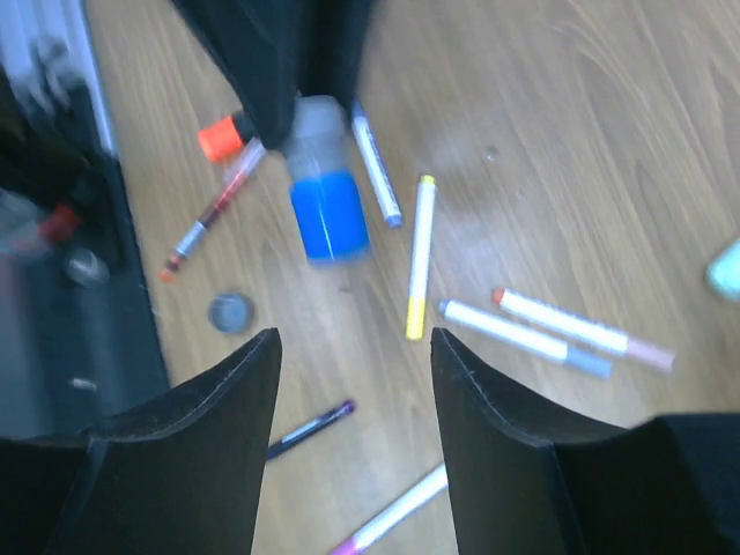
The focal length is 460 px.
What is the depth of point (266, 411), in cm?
12.7
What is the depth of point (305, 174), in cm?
17.4
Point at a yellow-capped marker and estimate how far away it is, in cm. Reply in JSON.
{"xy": [428, 185], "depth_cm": 35.4}
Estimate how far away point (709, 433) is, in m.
0.033
